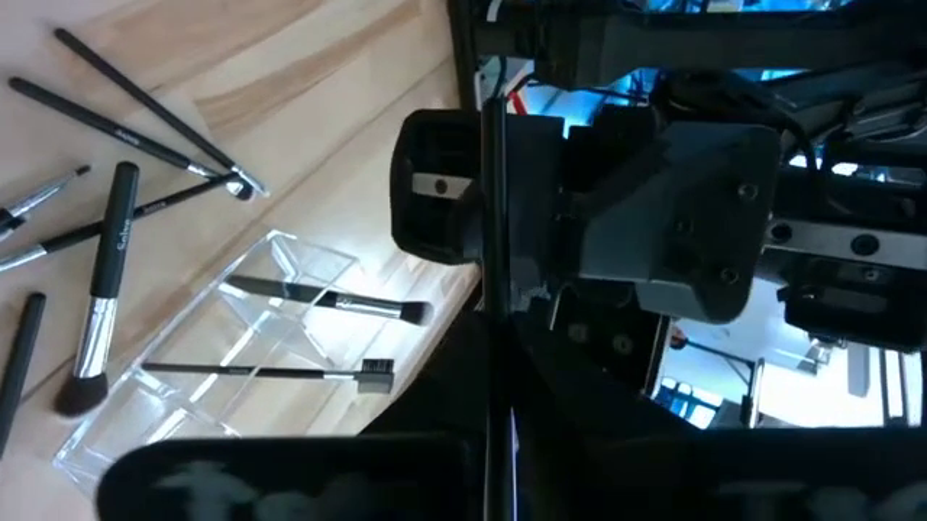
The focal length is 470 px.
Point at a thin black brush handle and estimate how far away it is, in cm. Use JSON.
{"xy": [118, 219], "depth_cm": 22.5}
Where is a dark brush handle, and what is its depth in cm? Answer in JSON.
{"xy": [78, 113], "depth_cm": 21.6}
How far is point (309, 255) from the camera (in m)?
0.381
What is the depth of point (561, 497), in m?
0.069
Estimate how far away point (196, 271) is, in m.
0.294
